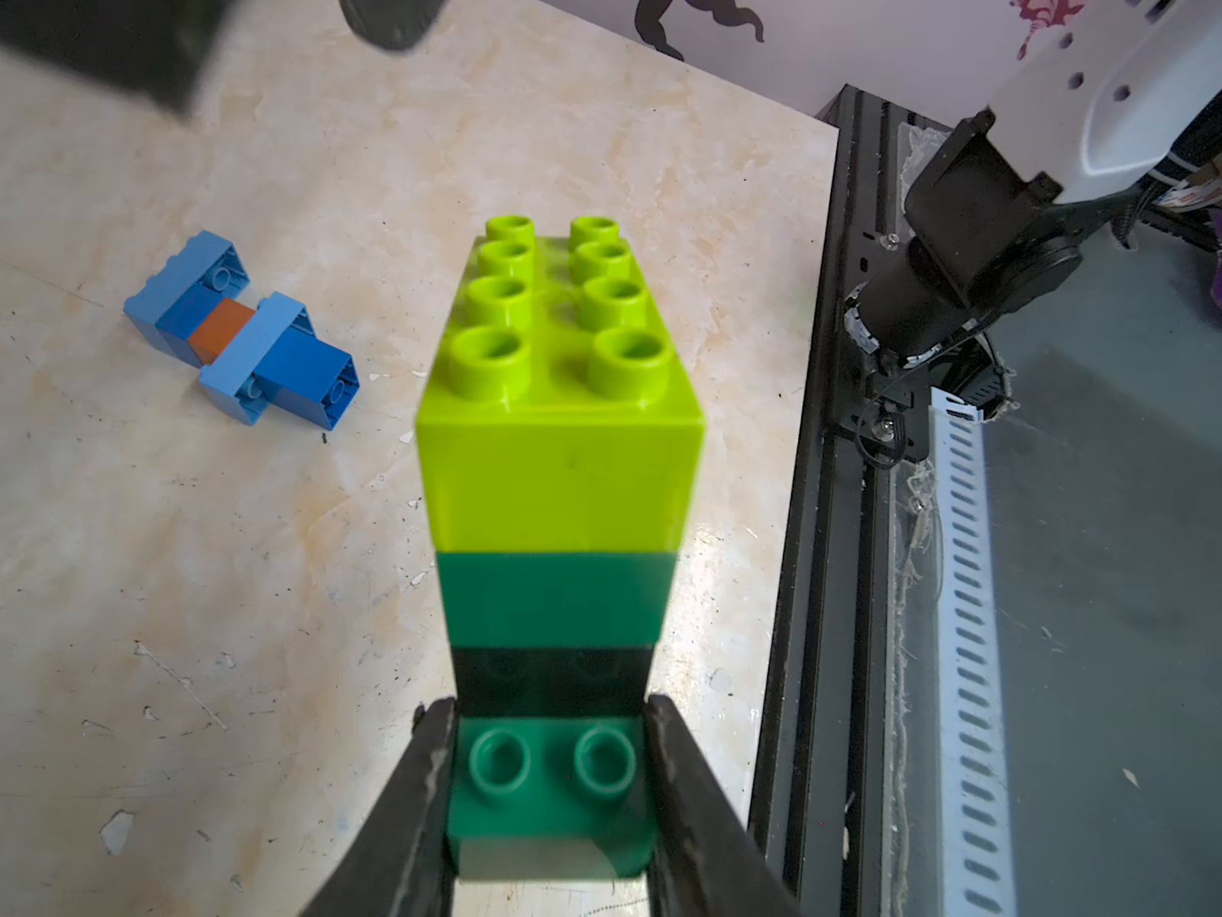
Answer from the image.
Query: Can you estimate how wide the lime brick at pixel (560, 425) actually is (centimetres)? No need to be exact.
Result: Approx. 3 centimetres
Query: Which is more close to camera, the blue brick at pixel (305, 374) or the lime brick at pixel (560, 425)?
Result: The lime brick
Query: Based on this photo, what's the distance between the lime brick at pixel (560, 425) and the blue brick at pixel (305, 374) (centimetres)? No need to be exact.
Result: Approx. 25 centimetres
